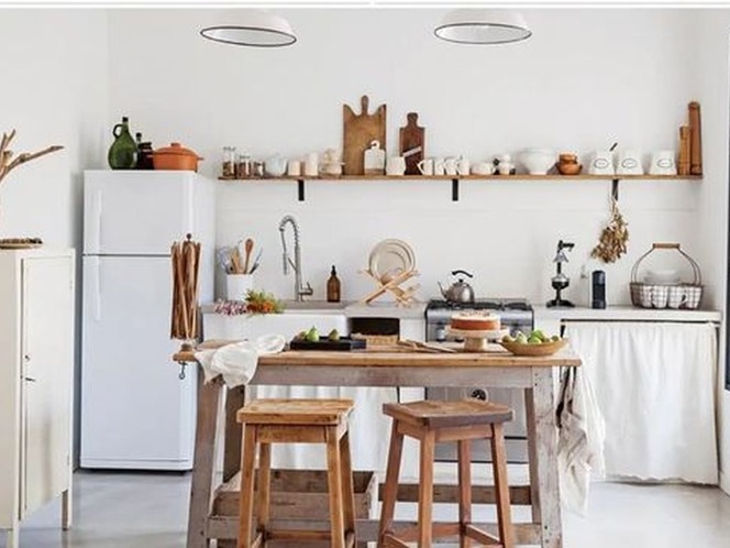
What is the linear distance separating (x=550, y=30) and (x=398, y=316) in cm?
211

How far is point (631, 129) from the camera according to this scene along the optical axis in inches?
231

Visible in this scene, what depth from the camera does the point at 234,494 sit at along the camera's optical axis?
376 centimetres

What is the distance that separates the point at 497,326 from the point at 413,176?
2.31 m

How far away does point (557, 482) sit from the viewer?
11.5ft

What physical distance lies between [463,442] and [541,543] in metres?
0.50

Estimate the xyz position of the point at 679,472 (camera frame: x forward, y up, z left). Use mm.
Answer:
(5261, -1125, -1786)

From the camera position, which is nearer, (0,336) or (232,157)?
(0,336)

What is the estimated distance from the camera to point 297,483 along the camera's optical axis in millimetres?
4058

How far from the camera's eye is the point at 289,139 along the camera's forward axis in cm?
603

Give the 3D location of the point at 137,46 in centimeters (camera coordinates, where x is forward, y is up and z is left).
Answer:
(604, 147, 147)

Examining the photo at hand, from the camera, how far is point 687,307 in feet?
17.9

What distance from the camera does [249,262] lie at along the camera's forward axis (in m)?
5.86

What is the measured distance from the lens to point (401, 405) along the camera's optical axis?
343cm

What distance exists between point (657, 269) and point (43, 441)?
379 centimetres

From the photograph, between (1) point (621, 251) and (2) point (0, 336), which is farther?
(1) point (621, 251)

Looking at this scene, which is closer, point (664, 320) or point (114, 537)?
point (114, 537)

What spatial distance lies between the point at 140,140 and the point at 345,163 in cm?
130

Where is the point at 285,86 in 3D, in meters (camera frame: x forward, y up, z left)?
(6.01, 1.21, 0.51)

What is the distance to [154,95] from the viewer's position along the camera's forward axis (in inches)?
238

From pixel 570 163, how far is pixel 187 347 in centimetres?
302
